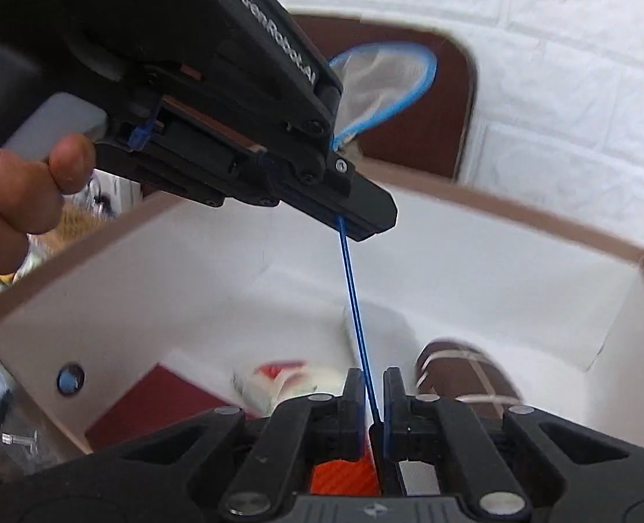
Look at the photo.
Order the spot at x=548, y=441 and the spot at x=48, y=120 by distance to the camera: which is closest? the spot at x=548, y=441
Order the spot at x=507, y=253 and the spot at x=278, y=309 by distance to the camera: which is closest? the spot at x=507, y=253
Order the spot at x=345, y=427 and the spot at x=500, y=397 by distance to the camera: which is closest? the spot at x=345, y=427
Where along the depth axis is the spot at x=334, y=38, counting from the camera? 0.289 m
